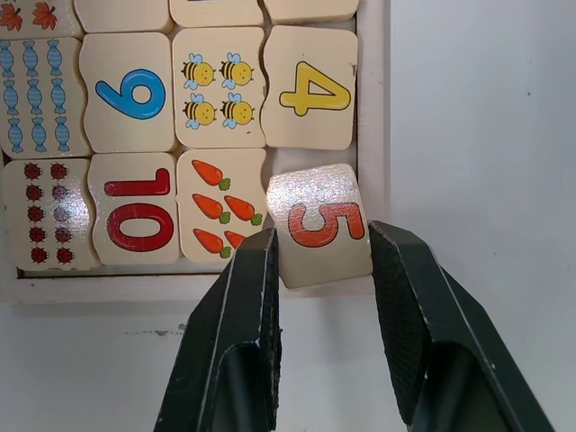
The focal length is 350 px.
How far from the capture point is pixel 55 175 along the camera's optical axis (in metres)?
0.109

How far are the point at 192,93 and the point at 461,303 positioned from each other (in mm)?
91

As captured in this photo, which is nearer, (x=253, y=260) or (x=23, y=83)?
(x=253, y=260)

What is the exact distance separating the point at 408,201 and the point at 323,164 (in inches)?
1.20

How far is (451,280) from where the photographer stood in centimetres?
7.0

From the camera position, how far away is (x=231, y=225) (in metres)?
0.111

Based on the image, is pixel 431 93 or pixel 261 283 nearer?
pixel 261 283

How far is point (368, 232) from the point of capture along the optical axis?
99 mm

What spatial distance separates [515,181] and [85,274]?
0.145m

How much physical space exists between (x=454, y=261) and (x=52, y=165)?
0.133 meters

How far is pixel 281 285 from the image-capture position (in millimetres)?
115

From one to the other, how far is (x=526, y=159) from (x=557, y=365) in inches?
2.88

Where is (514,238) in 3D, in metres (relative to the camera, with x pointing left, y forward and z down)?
(-0.075, 0.116, 0.009)

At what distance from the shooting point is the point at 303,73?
10.5 cm

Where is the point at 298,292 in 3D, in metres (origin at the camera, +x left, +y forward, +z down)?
(-0.003, 0.117, 0.027)

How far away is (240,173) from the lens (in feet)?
0.356

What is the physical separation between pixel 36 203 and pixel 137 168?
0.035 meters

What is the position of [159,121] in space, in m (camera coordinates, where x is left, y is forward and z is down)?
(0.040, 0.107, -0.028)

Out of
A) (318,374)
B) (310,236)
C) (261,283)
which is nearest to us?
(261,283)

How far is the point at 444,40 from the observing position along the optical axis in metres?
0.108

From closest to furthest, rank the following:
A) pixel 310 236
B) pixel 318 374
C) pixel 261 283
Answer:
pixel 261 283
pixel 310 236
pixel 318 374

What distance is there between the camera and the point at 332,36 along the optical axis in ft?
0.340
